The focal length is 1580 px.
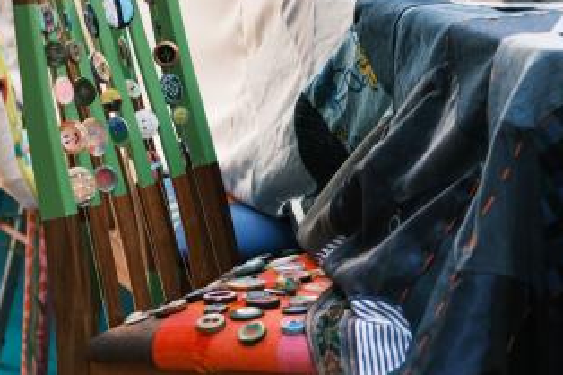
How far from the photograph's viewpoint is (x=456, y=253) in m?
1.45

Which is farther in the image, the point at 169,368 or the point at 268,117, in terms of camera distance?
the point at 268,117

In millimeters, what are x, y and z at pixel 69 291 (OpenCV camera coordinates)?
(-232, 114, 1733)

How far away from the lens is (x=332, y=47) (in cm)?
196

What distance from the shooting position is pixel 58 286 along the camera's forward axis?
1.74 metres

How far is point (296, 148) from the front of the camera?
6.65ft

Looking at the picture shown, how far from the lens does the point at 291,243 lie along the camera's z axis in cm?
208

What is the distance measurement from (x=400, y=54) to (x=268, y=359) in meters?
0.38

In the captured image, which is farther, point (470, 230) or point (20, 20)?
point (20, 20)

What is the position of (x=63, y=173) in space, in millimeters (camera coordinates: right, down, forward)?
(-235, -15, 1722)

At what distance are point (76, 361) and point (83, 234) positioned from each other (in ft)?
0.47

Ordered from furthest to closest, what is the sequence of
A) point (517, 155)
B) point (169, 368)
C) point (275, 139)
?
point (275, 139) > point (169, 368) > point (517, 155)

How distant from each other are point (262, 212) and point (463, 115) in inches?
24.8

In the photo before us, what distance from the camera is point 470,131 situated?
1539 mm

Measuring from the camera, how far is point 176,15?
1936mm

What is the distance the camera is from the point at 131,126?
6.00 feet

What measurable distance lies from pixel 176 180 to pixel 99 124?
149mm

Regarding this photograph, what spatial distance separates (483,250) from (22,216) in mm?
1681

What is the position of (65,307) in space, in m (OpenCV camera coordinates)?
(-0.24, 0.13, 1.73)

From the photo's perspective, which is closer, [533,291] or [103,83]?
[533,291]

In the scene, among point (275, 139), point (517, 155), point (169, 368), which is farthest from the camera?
point (275, 139)

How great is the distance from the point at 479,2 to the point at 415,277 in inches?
14.9

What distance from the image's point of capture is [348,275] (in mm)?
1641
